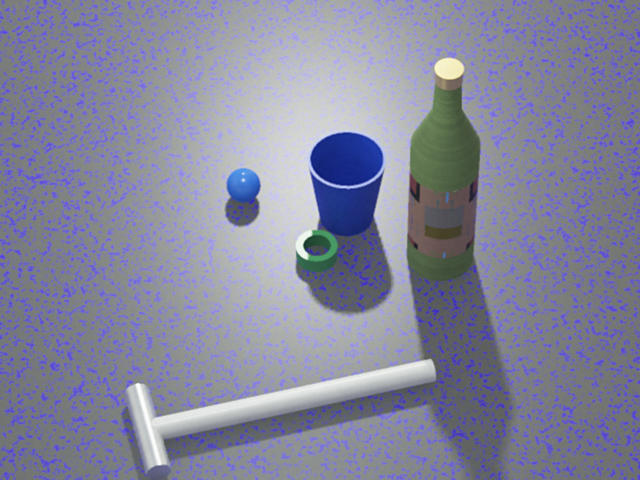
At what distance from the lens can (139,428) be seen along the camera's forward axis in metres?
2.682

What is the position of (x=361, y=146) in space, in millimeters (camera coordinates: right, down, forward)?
(47, -106, 2870)

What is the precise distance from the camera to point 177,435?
105.94 inches

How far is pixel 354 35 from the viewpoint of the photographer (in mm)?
3100

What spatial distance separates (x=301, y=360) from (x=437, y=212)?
0.723ft

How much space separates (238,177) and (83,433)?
37.3 cm

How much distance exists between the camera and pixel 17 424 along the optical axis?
271.5cm

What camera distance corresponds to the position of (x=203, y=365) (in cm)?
276.7

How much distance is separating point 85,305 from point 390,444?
0.388 meters

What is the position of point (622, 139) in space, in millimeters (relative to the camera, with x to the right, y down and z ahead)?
(357, -119, 2985)

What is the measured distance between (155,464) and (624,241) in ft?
2.020

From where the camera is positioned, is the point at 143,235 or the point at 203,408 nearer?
the point at 203,408

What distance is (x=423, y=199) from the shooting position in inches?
108.31

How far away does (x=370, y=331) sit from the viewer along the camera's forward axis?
9.176 ft

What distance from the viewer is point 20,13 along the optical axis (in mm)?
3127

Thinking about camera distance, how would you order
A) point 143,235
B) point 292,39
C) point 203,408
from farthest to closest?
point 292,39 > point 143,235 > point 203,408
